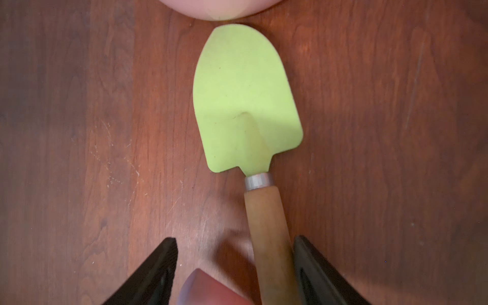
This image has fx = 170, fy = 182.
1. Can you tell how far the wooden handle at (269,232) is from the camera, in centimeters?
8.9 cm
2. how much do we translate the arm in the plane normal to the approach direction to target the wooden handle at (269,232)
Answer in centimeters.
1.6 cm right / 1.2 cm up
